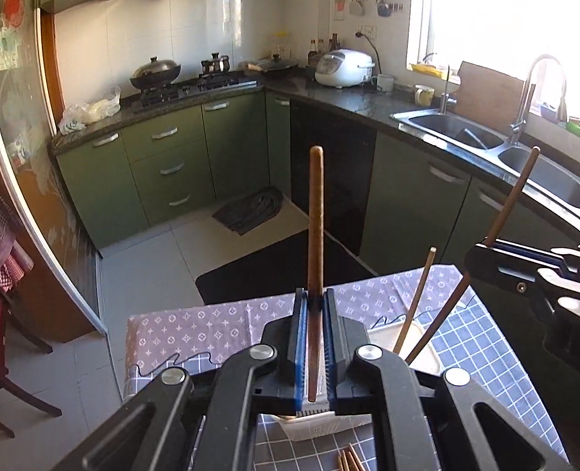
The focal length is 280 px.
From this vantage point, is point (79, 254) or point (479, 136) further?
point (79, 254)

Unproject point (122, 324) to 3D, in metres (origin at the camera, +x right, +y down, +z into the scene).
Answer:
(-0.852, 0.448, 1.195)

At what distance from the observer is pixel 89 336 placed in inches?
43.89

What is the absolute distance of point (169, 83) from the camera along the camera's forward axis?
141.9cm

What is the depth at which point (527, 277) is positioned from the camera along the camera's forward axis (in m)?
0.091

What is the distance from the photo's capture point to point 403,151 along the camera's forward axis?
87.8 centimetres

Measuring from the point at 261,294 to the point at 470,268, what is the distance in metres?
1.264

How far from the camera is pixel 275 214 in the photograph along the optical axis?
1823 mm

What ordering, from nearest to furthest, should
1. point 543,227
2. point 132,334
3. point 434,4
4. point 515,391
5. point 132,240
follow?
point 515,391 < point 132,334 < point 543,227 < point 434,4 < point 132,240

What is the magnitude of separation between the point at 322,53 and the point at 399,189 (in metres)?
1.150

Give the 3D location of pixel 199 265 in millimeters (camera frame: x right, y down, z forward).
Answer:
(-504, 165, 1504)

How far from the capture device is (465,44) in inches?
38.31

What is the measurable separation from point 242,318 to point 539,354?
3.098 ft

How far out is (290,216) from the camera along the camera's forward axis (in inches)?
70.90

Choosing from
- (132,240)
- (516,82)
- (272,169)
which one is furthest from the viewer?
(272,169)

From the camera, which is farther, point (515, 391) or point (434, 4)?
point (434, 4)

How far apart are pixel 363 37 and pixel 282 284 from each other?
1512 millimetres

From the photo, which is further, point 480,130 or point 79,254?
point 79,254

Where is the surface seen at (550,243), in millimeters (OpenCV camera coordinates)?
(689, 26, 507)

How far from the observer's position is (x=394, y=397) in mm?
60

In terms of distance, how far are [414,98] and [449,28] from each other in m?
0.483

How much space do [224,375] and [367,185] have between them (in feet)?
3.704

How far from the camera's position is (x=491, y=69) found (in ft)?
2.783
